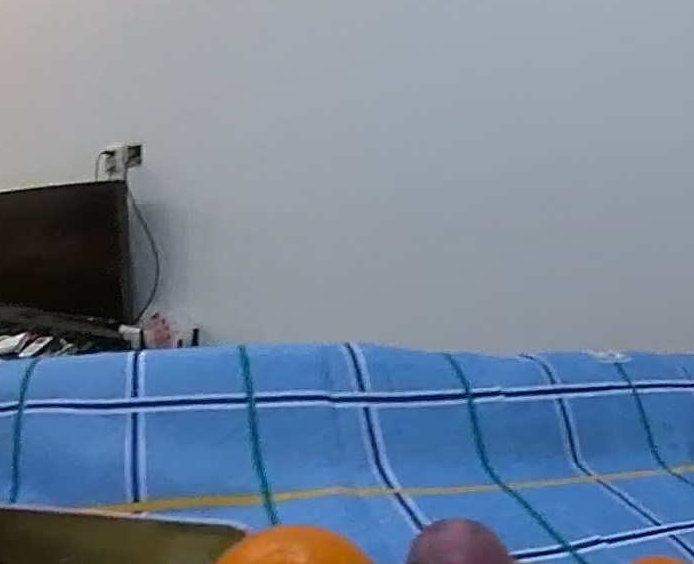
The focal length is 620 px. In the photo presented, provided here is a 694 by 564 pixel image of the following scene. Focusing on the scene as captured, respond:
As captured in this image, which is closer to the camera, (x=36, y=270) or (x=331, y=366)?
(x=331, y=366)

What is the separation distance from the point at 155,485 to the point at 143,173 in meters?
1.651

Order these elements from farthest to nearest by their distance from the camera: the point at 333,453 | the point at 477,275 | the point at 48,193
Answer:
the point at 48,193, the point at 477,275, the point at 333,453

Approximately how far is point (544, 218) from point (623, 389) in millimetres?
943

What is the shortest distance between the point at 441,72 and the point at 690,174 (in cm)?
61.4

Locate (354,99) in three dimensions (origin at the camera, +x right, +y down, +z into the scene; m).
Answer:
(0.024, -0.469, 1.513)

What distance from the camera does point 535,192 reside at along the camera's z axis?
1.351 metres

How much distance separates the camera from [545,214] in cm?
134.8

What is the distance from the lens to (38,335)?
1.897 m

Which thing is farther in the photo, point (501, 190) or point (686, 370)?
point (501, 190)

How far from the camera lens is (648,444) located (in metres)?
0.437

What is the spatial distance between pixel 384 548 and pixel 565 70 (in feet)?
4.176

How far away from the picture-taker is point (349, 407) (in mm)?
412

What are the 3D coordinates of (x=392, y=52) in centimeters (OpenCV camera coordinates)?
(11.9, -58.2, 146.0)

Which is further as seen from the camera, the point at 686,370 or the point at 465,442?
the point at 686,370

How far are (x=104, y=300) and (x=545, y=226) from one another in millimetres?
1281

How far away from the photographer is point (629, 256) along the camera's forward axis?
1.273 meters

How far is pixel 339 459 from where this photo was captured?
38.4 centimetres

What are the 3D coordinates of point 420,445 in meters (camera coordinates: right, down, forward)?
(0.051, 0.110, 0.403)

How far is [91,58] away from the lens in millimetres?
1877

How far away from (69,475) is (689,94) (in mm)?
1370

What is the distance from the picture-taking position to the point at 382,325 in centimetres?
154.9

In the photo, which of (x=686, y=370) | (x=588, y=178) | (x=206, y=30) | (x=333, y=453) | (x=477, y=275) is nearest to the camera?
(x=333, y=453)
